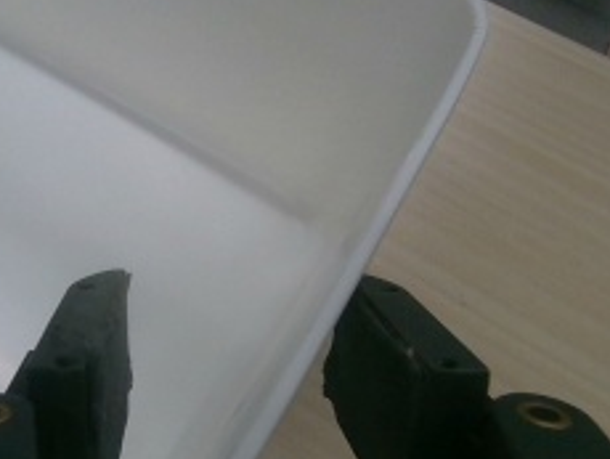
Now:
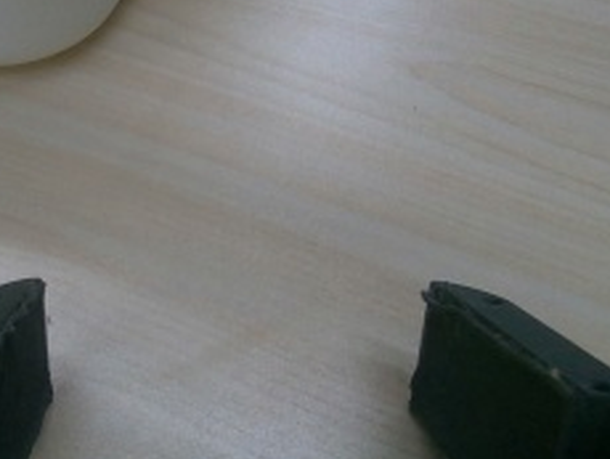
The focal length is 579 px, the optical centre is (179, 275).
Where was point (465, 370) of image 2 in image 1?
on the gripper
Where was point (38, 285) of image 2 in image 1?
on the gripper
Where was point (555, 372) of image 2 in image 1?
on the gripper
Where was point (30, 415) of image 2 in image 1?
on the gripper
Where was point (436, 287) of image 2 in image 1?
on the gripper
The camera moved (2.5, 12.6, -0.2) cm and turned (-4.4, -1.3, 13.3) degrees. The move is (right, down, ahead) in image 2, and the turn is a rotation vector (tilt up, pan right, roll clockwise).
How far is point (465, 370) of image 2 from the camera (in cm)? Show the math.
Same point in image 1: it moves with the camera, so can't triangulate
Depth: about 7.7 cm
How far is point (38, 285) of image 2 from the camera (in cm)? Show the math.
Same point in image 1: it moves with the camera, so can't triangulate
Depth: about 9.0 cm
